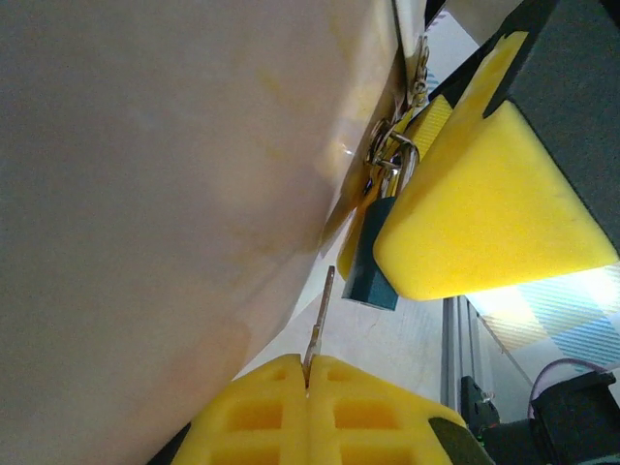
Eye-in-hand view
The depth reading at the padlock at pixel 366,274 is 8.3 cm.
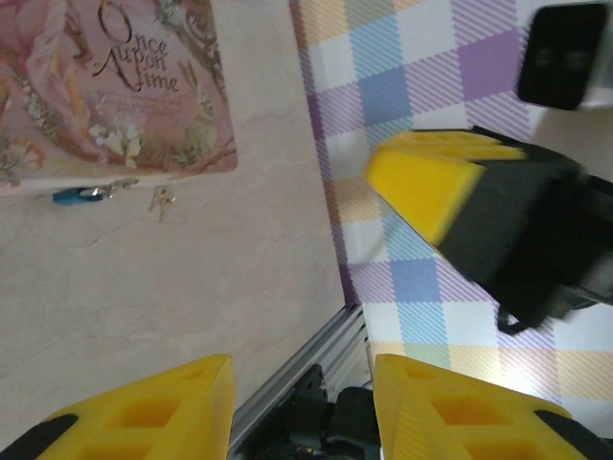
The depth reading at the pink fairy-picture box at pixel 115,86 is 25.9 cm.
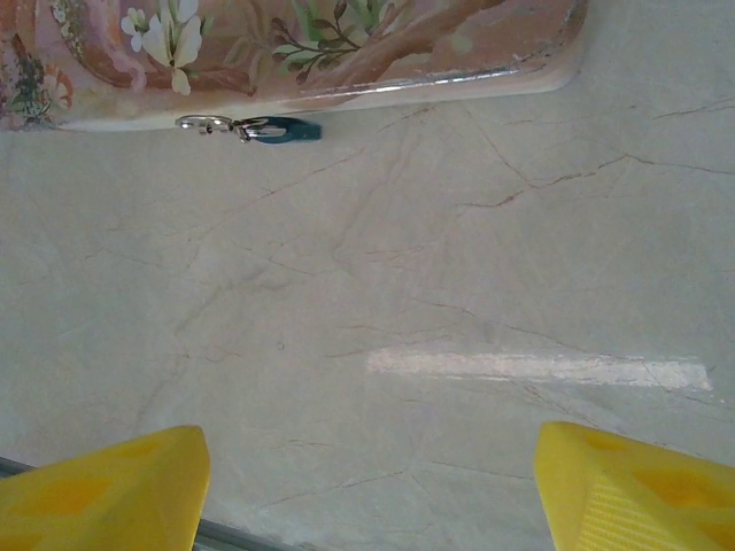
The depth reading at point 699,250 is 17.0 cm.
